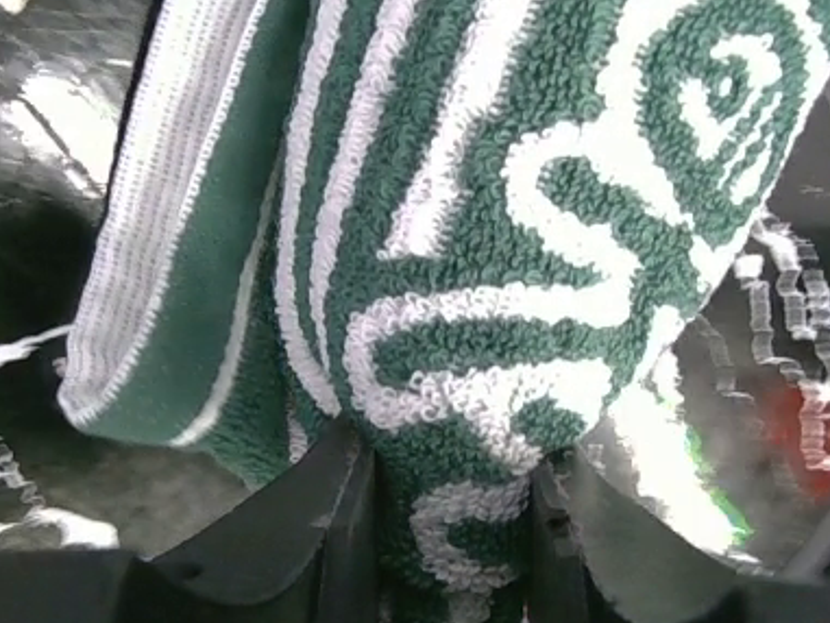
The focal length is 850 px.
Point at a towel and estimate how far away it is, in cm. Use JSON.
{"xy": [493, 53], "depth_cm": 10.8}
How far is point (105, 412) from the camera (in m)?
0.149
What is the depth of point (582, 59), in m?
0.107
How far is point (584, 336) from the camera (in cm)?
11.4
